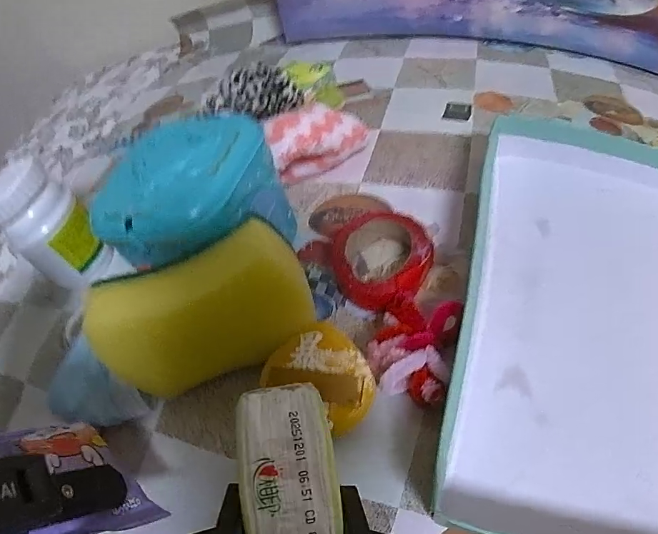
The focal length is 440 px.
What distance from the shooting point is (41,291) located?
1.018ft

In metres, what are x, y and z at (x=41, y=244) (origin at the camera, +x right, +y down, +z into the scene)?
(-0.190, -0.026, 0.251)

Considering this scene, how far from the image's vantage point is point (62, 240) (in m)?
0.26

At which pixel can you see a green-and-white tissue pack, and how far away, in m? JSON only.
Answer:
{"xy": [290, 479], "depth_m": 0.091}

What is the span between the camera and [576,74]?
32.5 cm

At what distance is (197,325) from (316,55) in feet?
1.18

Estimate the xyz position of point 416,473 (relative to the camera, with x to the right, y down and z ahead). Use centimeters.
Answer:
(3.9, 8.5, 16.9)

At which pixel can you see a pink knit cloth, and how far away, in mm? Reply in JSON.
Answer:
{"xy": [315, 143], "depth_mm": 253}

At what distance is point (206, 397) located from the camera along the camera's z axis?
8.40 inches

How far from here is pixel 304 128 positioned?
0.25 m

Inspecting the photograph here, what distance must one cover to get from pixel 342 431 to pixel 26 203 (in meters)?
0.24

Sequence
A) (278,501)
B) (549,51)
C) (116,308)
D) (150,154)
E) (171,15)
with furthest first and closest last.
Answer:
(171,15), (549,51), (150,154), (116,308), (278,501)

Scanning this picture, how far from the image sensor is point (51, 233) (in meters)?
0.25

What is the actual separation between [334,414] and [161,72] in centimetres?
53.0

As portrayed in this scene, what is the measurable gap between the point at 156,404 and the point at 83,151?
14.53 inches

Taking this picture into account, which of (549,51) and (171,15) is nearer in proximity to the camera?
(549,51)

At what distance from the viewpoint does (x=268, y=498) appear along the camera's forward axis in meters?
0.09

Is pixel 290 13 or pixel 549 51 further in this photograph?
pixel 290 13

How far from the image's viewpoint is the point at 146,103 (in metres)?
0.47
